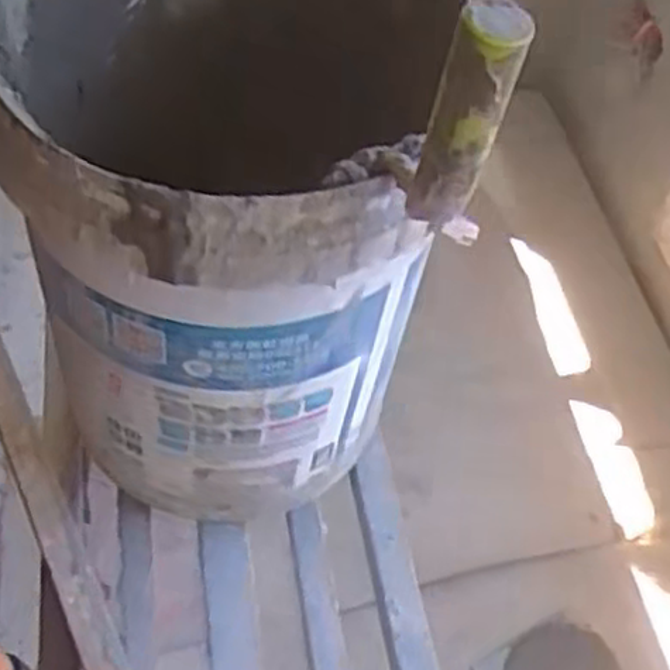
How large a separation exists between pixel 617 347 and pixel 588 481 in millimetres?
274

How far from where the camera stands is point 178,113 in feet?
2.606

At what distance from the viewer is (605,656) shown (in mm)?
1381

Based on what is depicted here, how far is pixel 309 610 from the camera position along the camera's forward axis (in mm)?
737

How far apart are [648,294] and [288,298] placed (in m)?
1.353

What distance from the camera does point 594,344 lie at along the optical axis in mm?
1707

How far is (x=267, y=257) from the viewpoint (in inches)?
19.76

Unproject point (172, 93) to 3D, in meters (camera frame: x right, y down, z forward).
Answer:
(-0.132, -0.196, 0.782)

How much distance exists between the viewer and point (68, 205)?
19.70 inches

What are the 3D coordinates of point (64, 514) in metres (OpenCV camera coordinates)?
(-0.194, 0.128, 0.695)

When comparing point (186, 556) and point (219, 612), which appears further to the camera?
point (186, 556)

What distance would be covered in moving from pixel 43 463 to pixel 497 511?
921mm

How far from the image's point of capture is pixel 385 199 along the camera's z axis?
0.507 meters

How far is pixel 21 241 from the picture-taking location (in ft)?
5.196

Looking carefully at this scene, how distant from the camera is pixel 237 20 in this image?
0.708m

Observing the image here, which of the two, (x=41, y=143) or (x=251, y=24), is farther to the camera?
(x=251, y=24)

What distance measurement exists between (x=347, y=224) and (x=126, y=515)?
371mm

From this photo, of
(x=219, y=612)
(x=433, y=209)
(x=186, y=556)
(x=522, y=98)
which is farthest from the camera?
(x=522, y=98)

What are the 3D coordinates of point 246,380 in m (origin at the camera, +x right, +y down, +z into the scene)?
(-0.055, 0.028, 0.605)

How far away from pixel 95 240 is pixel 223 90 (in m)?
0.300

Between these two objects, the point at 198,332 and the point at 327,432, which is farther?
the point at 327,432

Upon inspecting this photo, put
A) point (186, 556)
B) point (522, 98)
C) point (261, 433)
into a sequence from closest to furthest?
1. point (261, 433)
2. point (186, 556)
3. point (522, 98)

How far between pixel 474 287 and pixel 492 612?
1.848 ft
